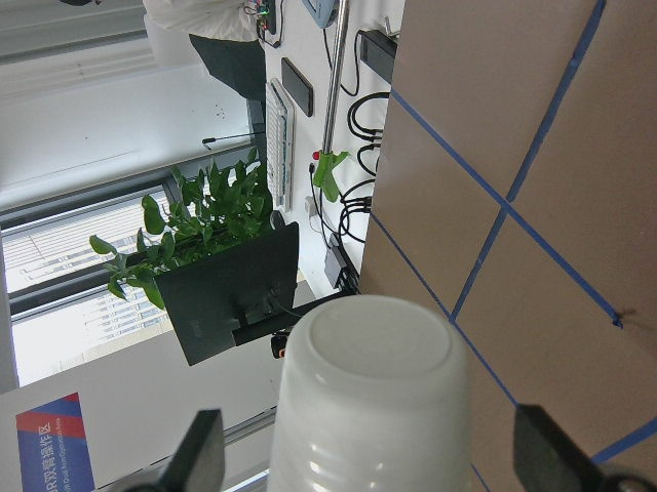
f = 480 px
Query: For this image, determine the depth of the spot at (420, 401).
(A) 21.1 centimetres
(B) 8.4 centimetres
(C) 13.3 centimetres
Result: C
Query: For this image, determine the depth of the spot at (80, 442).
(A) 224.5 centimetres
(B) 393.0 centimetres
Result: A
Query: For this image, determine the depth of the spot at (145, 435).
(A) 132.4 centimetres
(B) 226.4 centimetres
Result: B
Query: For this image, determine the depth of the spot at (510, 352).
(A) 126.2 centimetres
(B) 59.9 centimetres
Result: B
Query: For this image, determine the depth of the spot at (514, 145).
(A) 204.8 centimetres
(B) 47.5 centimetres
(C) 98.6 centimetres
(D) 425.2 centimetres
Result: B
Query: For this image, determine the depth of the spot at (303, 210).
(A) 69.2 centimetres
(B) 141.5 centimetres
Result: B
